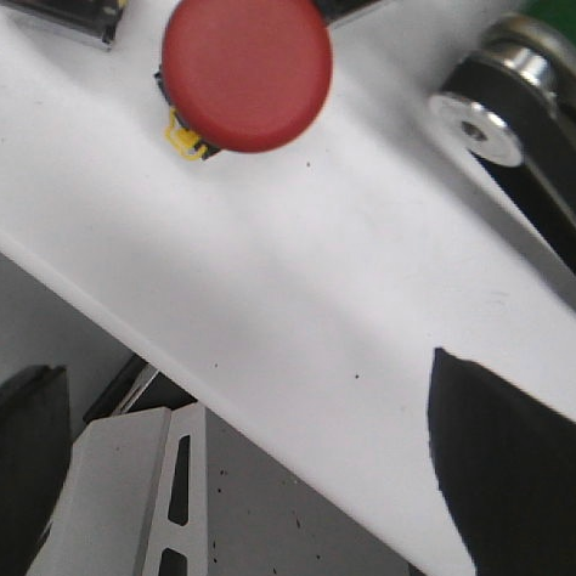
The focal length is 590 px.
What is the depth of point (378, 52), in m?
0.21
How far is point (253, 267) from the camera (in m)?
0.21
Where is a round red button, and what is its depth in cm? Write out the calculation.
Position in the image: (246, 63)
Edges: (162, 75), (331, 75)
Size in the image = 331 - 162 = 169 px
Real size: about 3.8 cm
Depth = focal length * real size / size in the image = 590 * 3.8 / 169 = 13.3 cm
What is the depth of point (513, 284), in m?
0.23
